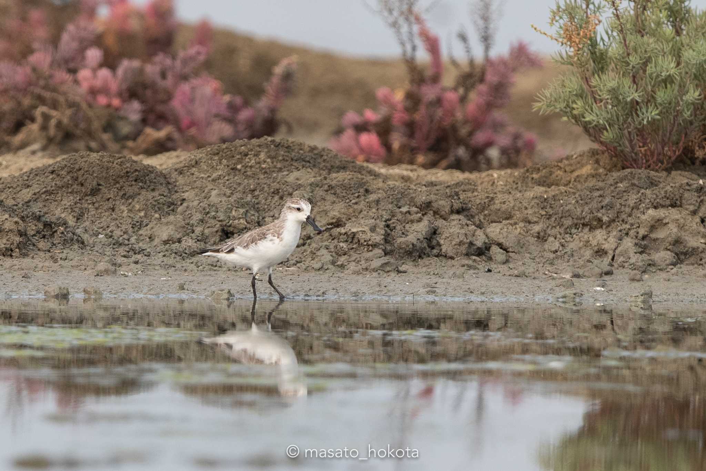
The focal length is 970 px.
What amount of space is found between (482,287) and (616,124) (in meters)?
3.29

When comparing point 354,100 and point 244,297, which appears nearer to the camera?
point 244,297

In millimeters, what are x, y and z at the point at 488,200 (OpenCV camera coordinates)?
(1730, -443, 12398)

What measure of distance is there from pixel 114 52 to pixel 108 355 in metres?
13.6

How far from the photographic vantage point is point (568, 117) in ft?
41.1

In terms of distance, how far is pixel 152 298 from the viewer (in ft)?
31.6

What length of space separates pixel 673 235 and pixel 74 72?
38.4 ft

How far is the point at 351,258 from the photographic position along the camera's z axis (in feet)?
36.4

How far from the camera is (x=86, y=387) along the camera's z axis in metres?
5.59

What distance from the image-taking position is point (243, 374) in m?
6.01

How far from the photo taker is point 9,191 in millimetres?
12461

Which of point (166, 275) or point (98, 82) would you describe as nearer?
point (166, 275)

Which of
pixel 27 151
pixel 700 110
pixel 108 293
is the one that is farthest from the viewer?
pixel 27 151

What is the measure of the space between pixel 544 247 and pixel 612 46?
2735 millimetres

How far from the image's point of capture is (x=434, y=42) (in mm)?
17266

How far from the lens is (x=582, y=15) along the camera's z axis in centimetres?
1226

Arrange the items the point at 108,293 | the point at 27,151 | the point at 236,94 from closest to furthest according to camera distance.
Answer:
the point at 108,293, the point at 27,151, the point at 236,94

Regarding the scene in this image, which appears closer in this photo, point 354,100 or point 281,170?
point 281,170

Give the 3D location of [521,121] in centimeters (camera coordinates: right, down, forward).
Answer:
(507, -344, 2936)

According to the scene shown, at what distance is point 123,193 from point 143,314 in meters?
4.24

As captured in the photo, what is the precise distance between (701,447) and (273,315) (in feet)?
15.2

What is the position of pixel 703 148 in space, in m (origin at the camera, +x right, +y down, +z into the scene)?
(4.51, -1.12, 12.55)

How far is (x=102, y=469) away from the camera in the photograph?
409 cm
